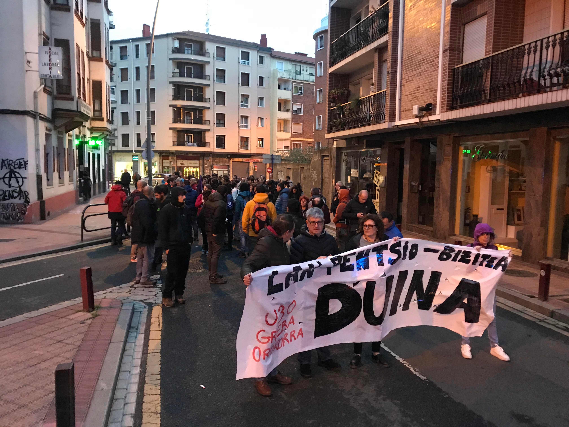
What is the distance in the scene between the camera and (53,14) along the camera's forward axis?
19.2 metres

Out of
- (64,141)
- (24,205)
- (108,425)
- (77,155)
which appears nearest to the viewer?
(108,425)

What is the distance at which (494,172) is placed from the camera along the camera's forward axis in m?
12.5

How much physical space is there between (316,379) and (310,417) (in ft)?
2.42

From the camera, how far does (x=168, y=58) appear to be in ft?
177

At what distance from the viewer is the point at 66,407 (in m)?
2.98

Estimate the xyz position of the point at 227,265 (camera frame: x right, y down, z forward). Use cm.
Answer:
(-131, 120, 1007)

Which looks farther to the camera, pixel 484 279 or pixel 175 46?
pixel 175 46

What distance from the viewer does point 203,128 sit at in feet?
182

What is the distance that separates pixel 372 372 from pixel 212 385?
171 cm

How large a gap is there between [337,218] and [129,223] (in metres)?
4.47

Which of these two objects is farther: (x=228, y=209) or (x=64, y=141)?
(x=64, y=141)

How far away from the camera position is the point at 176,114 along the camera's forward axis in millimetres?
55000

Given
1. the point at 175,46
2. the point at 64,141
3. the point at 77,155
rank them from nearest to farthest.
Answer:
1. the point at 64,141
2. the point at 77,155
3. the point at 175,46

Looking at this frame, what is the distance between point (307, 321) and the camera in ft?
14.9

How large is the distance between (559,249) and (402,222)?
6.56m

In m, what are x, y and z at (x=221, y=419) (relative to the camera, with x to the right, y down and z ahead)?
(-0.55, 1.80, 3.83)

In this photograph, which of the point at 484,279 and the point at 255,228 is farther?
the point at 255,228

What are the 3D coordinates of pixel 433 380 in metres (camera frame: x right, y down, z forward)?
(1.55, 1.73, 4.55)

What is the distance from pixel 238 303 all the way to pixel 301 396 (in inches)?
123

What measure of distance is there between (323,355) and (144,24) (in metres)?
65.0

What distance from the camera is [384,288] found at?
4.88 m

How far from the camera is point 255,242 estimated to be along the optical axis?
27.6ft
